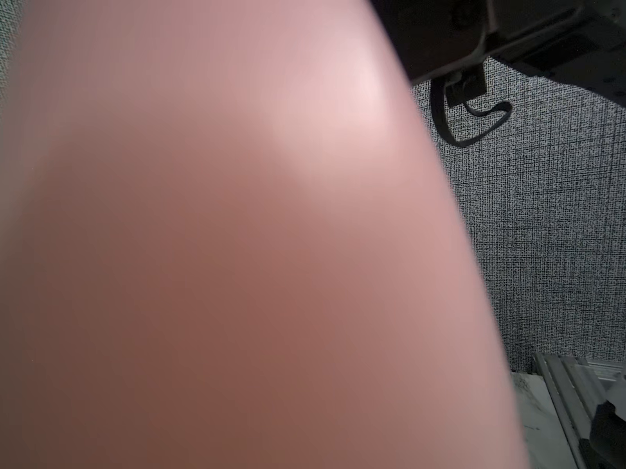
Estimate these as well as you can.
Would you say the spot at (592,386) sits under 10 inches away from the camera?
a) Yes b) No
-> b) No
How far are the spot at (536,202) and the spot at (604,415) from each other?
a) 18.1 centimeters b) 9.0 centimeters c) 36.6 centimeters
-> c) 36.6 centimeters
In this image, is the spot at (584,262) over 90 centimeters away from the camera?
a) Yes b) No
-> b) No
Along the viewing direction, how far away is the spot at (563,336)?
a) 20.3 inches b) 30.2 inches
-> a) 20.3 inches
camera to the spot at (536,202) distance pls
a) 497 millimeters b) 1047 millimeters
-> a) 497 millimeters
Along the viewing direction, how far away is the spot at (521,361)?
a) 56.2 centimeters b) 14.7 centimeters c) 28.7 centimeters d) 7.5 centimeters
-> a) 56.2 centimeters
